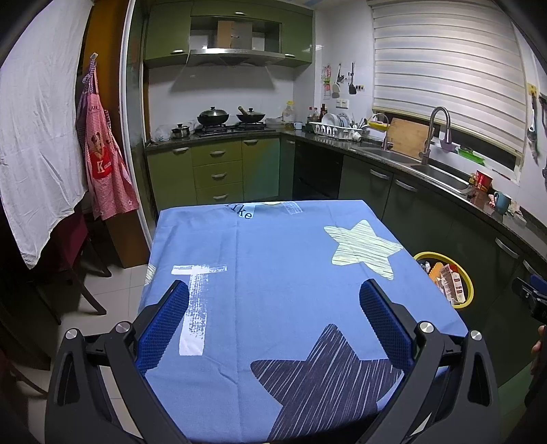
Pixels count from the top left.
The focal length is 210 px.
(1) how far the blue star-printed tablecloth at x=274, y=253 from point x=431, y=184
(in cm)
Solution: 83.4
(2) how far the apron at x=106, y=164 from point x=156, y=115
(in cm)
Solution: 120.5
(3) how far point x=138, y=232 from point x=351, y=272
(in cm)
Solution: 137.8
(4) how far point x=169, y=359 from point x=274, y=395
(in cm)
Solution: 15.7
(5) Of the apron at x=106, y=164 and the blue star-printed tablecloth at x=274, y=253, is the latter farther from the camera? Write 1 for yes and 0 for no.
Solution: 0
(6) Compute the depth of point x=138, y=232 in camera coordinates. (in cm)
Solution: 125.3
